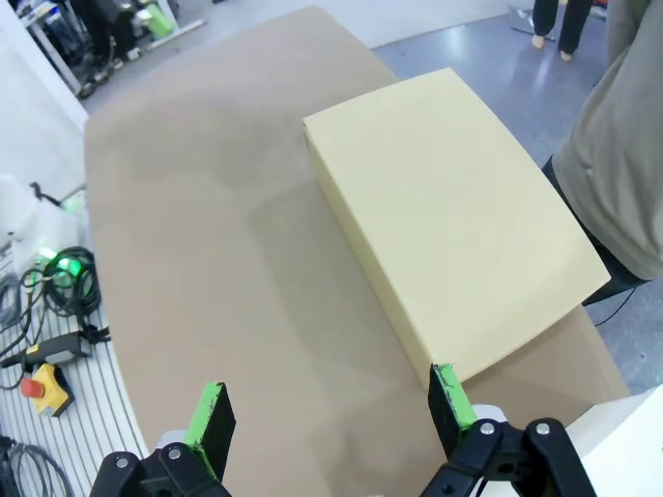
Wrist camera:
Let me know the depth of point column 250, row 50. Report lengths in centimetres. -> 71.1
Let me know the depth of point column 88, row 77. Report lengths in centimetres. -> 251.0
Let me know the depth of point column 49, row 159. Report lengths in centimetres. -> 183.1
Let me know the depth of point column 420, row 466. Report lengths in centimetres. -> 36.3
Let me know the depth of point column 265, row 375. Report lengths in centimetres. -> 44.9
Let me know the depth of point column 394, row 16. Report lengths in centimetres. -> 187.2
